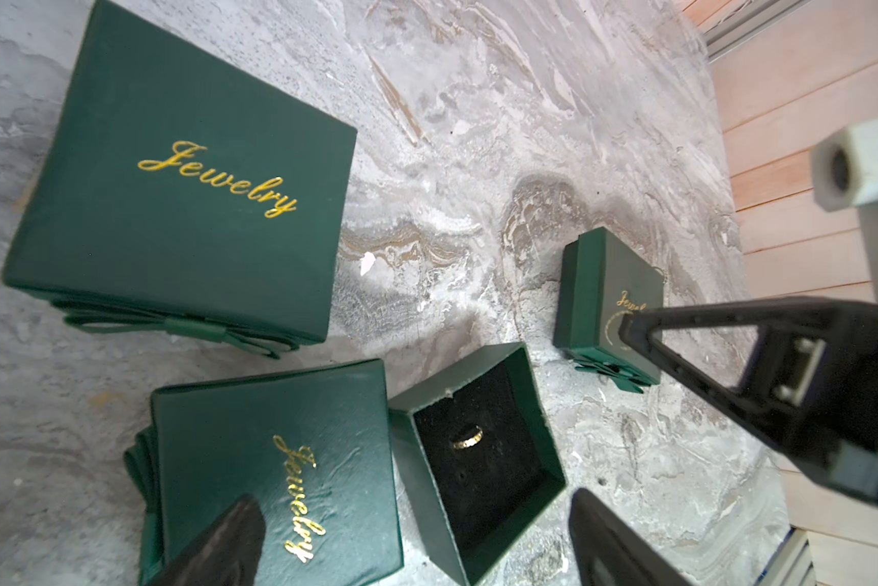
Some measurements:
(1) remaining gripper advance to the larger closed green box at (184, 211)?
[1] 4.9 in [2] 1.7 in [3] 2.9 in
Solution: 2
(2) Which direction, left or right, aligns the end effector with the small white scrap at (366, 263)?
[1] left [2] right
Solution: 1
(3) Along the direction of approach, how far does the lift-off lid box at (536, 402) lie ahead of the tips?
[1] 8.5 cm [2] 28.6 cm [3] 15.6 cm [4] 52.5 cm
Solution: 1
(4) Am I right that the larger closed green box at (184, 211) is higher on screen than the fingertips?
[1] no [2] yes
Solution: 2
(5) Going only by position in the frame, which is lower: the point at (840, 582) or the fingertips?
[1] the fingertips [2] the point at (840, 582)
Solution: 2
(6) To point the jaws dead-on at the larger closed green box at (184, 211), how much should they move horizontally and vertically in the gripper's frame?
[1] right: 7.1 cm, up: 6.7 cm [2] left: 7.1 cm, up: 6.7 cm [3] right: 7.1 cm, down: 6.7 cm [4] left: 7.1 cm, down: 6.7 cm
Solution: 2
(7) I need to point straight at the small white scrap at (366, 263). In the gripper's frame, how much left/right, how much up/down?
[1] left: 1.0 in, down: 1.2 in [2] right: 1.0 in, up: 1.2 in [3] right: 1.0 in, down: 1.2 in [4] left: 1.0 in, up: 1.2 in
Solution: 4
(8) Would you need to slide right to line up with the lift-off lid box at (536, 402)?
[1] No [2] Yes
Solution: 2
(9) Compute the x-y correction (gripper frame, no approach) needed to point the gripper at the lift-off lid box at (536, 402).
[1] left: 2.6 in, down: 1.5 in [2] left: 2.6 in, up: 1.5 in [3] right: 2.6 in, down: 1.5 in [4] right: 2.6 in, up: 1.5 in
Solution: 3
